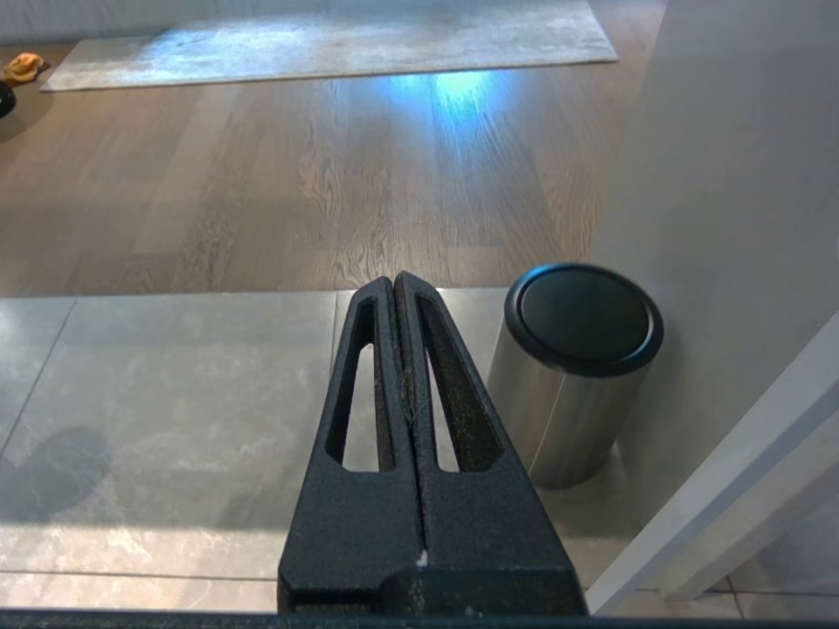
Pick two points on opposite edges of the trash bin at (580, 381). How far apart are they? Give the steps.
Physical size: about 19.5 cm
Edges: (496, 342), (630, 405)
Apparent size = sqrt((630 - 496)^2 + (405 - 342)^2) = 148 px
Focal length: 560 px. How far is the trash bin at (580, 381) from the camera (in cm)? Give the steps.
Depth = focal length * physical size / apparent size = 560 * 19.5 / 148 = 73.8 cm
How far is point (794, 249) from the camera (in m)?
0.518
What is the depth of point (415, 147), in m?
1.553
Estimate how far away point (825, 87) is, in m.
0.475
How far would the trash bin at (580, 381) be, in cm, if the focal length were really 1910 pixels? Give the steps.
Depth = focal length * physical size / apparent size = 1910 * 19.5 / 148 = 251.7 cm
